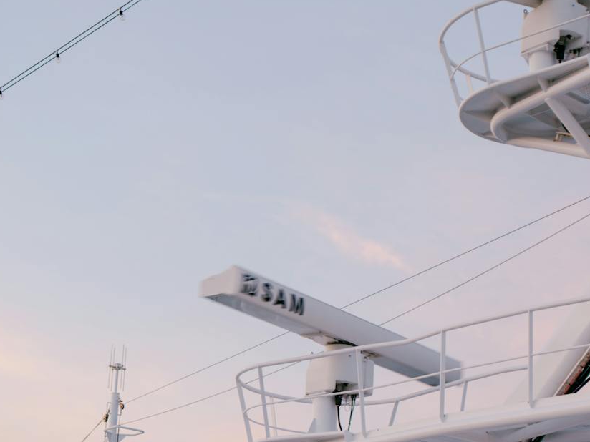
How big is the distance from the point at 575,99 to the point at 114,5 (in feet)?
27.5

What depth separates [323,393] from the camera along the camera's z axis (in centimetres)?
1684

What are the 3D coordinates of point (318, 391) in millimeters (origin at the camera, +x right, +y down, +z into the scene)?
(348, 2528, 16906)

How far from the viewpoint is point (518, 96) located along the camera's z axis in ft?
50.8

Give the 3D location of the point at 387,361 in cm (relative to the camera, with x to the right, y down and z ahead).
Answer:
(147, 224, 1817)

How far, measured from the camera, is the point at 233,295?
655 inches

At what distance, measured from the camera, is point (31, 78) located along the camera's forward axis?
67.9 feet

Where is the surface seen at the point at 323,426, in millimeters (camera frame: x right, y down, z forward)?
(425, 3000, 16623)

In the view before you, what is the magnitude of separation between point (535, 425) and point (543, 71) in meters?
4.45

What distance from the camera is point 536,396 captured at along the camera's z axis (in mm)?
13751

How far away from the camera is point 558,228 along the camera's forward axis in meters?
22.6

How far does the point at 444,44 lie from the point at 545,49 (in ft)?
4.73

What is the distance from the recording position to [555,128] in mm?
16012

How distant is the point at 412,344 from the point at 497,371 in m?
4.02

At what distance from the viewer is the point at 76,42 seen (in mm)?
19695

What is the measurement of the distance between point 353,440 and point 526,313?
365 centimetres

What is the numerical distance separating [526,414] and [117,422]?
69.3 ft

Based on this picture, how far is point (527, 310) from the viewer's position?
1331 cm
